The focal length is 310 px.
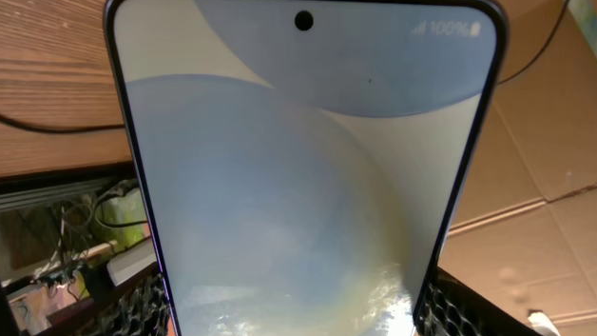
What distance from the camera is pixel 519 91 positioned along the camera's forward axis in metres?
0.76

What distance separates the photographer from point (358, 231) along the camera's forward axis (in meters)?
0.08

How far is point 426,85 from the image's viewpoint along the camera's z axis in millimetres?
61

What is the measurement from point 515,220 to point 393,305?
0.90 meters

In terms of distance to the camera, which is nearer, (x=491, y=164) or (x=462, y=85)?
(x=462, y=85)

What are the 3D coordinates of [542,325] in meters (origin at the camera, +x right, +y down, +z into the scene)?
(0.645, 0.415, 0.802)

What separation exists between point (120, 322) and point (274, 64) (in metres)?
0.06

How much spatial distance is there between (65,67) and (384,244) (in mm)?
242

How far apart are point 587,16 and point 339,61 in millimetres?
953

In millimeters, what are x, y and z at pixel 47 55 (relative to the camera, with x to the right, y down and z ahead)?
(-159, -71, 195)

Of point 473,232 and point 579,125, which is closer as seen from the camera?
point 579,125

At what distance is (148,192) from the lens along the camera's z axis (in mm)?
74

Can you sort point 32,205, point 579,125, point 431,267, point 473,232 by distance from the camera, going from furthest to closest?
point 473,232 → point 579,125 → point 32,205 → point 431,267

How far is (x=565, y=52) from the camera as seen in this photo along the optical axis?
711mm

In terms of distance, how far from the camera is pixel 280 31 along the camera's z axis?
0.192 feet

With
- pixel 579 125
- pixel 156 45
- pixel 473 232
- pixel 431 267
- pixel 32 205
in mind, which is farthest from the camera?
pixel 473 232

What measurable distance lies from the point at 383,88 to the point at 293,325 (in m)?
0.07

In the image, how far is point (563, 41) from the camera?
2.329 feet

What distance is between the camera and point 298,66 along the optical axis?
6.1 centimetres

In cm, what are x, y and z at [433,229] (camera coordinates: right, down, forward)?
(3.4, 1.5, 7.6)

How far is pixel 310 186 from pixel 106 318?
5.0 centimetres

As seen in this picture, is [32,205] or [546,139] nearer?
[32,205]

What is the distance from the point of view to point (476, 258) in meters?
0.84
